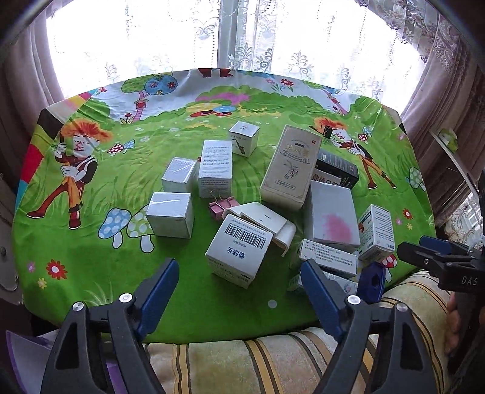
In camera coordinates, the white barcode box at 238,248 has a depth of 13.4 cm.
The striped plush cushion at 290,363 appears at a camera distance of 10.6 cm.
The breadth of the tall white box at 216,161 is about 4.1 cm.
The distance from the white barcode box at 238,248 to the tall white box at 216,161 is 13.9 cm.
